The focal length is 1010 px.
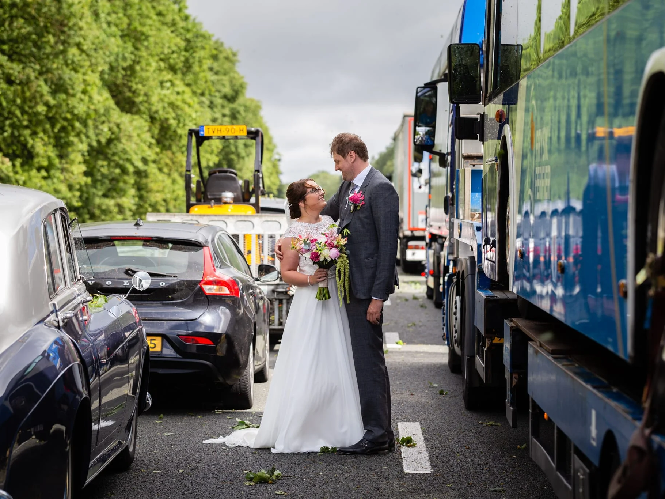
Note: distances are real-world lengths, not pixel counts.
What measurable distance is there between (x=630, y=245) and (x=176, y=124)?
4472 centimetres

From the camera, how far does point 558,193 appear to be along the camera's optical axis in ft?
14.3

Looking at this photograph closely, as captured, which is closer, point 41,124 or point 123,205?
point 41,124

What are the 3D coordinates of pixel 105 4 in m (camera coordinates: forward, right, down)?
(36.78, -8.29, -8.92)

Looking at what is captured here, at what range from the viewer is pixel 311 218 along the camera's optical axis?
290 inches

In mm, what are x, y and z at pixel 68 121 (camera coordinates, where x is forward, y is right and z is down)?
(32681, -8566, -4138)

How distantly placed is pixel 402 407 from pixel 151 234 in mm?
2652

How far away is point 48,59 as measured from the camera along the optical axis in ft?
101

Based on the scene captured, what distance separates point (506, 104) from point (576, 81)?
2.25 metres

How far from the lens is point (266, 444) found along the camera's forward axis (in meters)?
7.10

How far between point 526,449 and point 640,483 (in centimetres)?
440

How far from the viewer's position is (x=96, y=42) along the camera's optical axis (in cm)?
3416

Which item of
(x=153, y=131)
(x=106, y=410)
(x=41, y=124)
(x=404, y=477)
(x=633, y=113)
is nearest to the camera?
(x=633, y=113)

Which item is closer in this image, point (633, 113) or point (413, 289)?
point (633, 113)

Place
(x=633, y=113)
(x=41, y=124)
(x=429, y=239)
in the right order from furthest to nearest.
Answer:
(x=41, y=124)
(x=429, y=239)
(x=633, y=113)

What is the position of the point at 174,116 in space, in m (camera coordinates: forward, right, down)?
(46.88, -7.33, -6.20)

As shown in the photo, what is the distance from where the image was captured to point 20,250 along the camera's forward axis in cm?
434

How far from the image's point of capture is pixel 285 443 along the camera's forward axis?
6.96 metres

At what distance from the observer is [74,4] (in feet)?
99.7

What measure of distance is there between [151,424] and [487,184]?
3.28 m

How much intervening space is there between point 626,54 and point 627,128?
0.85 feet

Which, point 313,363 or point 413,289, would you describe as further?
point 413,289

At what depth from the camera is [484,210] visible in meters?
7.47
